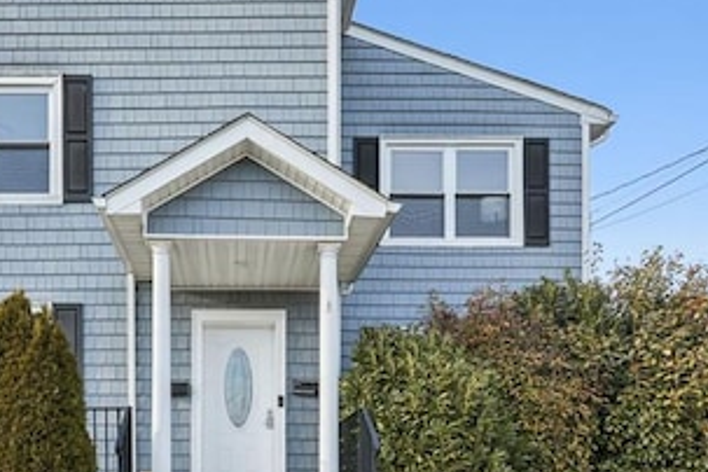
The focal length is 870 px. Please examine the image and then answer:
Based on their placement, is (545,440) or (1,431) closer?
(1,431)

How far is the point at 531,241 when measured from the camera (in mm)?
10619

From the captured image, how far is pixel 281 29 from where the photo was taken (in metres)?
9.74

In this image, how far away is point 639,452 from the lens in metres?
8.88

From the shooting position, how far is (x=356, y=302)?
10.2 meters

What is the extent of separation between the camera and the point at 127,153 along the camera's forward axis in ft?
31.0

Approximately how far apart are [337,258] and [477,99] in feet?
11.5

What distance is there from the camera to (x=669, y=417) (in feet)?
29.0

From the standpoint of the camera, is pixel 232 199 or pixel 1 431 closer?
pixel 1 431

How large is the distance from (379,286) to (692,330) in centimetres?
328

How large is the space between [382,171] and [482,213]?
51.1 inches

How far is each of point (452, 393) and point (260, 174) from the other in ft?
8.73

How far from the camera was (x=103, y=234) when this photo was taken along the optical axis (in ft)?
30.4

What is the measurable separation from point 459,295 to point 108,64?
4753 mm

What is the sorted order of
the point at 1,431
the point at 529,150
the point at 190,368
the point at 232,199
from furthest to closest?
the point at 529,150 > the point at 190,368 > the point at 232,199 > the point at 1,431

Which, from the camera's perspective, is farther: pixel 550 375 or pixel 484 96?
pixel 484 96

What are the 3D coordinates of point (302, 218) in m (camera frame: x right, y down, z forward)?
(-0.46, -0.15, 7.81)

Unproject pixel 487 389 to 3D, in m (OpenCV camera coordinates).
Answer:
(1.23, 1.44, 8.23)

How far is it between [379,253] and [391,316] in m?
0.75

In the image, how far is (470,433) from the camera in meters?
7.97

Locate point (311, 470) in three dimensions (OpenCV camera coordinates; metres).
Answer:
(-0.44, 2.51, 9.15)

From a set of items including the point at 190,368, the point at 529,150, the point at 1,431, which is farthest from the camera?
the point at 529,150

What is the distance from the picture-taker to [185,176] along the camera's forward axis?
755cm
